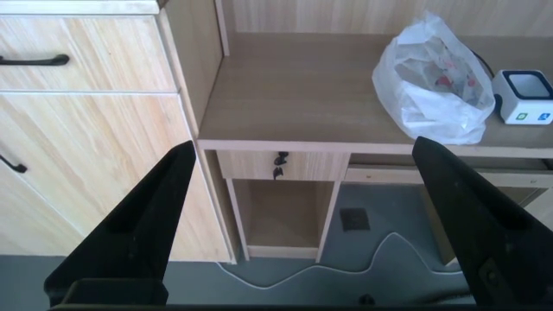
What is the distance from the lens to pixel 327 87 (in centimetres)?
62.2

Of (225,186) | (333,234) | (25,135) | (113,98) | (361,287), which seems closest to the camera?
(113,98)

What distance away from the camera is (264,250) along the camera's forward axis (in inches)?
37.26

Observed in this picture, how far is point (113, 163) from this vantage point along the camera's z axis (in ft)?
1.89

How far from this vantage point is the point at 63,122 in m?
0.49

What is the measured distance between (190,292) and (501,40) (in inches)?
46.41

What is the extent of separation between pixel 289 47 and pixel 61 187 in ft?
2.08

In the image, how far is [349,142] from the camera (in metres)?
0.52

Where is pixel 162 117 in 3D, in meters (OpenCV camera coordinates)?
(-0.193, -0.075, 0.486)

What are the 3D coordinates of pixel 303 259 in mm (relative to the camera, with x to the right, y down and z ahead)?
(102, 344, 992)

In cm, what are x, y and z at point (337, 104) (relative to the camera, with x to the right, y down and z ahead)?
(13.1, -12.0, 58.9)

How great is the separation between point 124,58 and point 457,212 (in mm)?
449

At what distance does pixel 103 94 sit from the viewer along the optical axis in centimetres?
45.1

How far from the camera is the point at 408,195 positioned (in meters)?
1.15

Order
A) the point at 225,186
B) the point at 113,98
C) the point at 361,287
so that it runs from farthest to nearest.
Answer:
1. the point at 361,287
2. the point at 225,186
3. the point at 113,98

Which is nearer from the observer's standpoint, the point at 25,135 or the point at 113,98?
the point at 113,98

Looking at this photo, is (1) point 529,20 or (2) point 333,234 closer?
(1) point 529,20

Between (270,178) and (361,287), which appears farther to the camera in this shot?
(361,287)

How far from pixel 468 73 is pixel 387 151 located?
25.0 centimetres

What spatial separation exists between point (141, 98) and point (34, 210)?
1.698ft

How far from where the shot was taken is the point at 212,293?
0.93 metres

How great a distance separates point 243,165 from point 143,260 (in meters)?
0.50

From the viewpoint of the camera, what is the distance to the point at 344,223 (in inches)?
42.26
